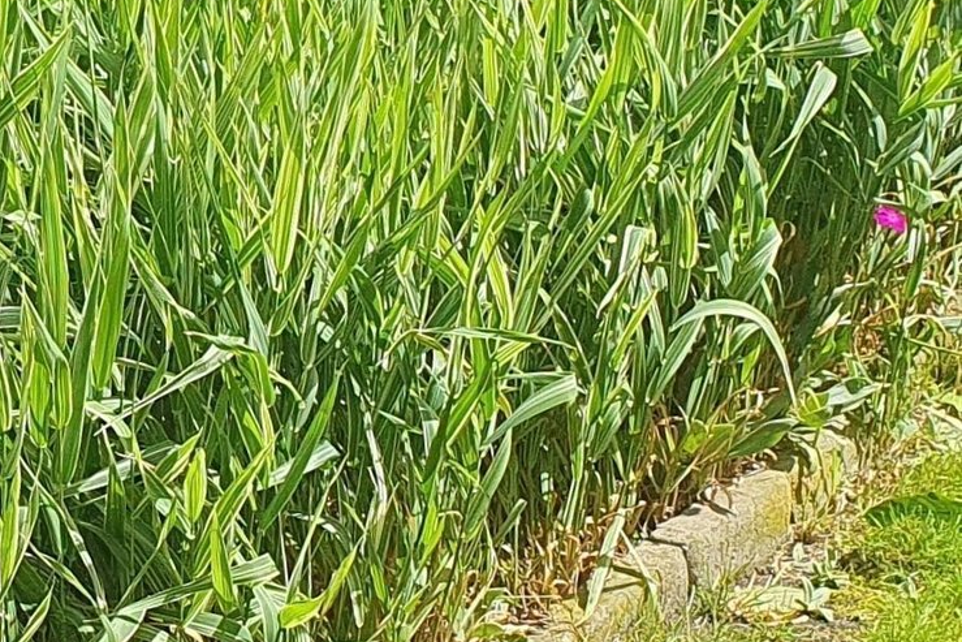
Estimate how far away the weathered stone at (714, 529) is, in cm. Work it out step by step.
Opposite edges: (670, 545), (788, 473)
True size ≈ 22.5 cm
Size in the image = √((788 - 670)² + (545 - 473)²) = 138 px
Focal length ≈ 1760 px
Depth = focal length × true size / size in the image = 1760 × 22.5 / 138 = 287.0 cm
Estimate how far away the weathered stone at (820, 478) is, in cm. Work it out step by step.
Opposite edges: (842, 434), (799, 526)
True size ≈ 17.3 cm
Size in the image = √((842 - 799)² + (526 - 434)²) = 102 px
Depth = focal length × true size / size in the image = 1760 × 17.3 / 102 = 298.5 cm
